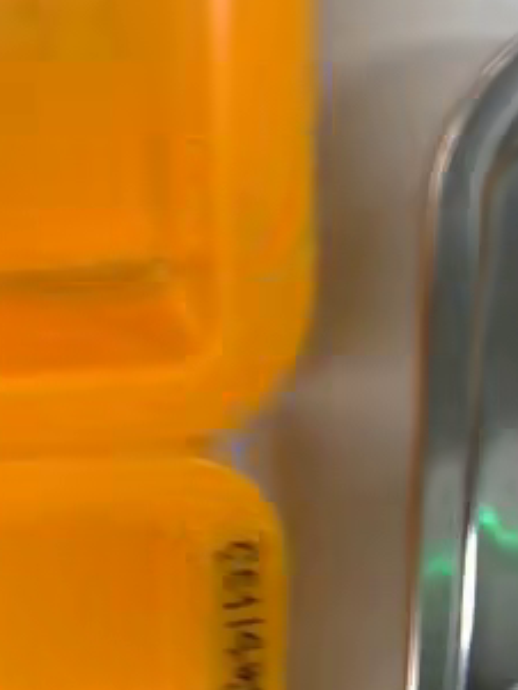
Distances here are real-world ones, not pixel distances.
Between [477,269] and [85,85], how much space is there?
96mm

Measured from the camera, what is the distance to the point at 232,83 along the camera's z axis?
0.485 feet

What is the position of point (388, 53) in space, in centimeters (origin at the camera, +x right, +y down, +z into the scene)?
(2.9, -6.7, 21.9)

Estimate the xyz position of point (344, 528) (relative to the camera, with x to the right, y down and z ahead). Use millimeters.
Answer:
(23, 51, 252)

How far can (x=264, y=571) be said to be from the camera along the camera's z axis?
173 millimetres

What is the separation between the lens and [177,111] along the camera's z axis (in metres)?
0.199

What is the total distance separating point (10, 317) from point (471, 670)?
17.3 centimetres

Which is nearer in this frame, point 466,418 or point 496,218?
point 466,418

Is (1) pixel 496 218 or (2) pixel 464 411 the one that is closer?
(2) pixel 464 411

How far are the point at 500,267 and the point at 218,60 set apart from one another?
0.115 meters

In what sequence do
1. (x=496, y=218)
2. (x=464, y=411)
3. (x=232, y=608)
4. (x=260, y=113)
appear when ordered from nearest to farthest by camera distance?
(x=260, y=113) < (x=232, y=608) < (x=464, y=411) < (x=496, y=218)

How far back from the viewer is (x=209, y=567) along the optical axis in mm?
170

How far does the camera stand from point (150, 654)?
24.8cm

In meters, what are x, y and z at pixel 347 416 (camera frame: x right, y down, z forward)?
(0.023, 0.019, 0.243)

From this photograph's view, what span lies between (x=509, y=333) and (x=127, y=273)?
10.0 centimetres

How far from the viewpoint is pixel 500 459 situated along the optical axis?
0.252 metres

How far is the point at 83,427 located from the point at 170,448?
0.016 metres

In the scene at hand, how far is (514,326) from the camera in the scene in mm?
242

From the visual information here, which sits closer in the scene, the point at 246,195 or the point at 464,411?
the point at 246,195

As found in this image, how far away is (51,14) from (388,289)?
10.4cm

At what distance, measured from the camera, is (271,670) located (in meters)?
0.179

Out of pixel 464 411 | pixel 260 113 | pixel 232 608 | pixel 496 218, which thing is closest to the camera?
pixel 260 113

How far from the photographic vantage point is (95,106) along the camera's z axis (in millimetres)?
207
